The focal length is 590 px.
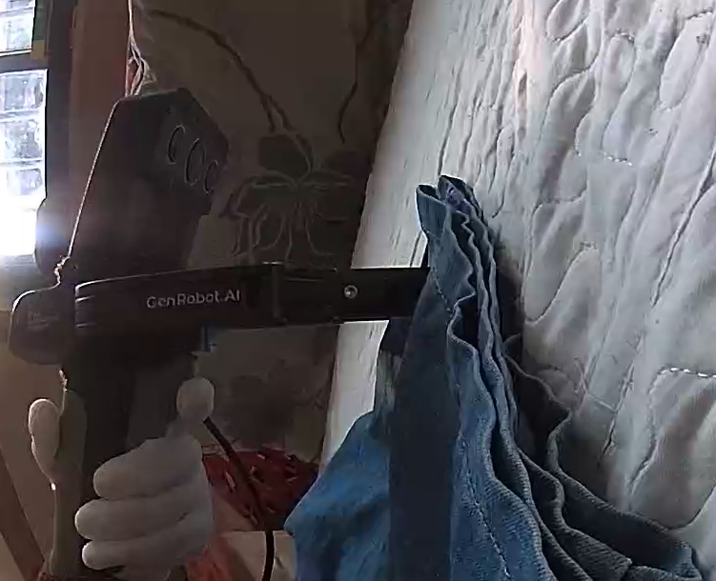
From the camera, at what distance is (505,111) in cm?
20.0

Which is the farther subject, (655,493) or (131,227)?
(131,227)

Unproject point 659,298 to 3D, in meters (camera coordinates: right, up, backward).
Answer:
(0.058, 0.001, -0.104)

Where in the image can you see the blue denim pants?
[494,549]

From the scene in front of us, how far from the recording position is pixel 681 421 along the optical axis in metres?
0.091

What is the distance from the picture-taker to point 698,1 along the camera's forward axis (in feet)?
0.314

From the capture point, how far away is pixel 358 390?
1.411 feet

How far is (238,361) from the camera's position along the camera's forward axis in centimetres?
65.7

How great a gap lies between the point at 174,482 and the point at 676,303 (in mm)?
179

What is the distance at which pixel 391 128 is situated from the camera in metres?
0.454

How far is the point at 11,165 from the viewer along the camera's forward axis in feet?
3.690

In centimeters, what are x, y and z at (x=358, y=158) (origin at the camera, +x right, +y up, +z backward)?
(-0.3, 12.9, -56.1)

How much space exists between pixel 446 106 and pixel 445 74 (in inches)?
0.88

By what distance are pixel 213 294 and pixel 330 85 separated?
37.9cm

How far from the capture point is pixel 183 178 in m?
0.231

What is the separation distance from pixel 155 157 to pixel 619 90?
0.524ft

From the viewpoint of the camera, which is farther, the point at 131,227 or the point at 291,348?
the point at 291,348

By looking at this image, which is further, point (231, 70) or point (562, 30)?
point (231, 70)
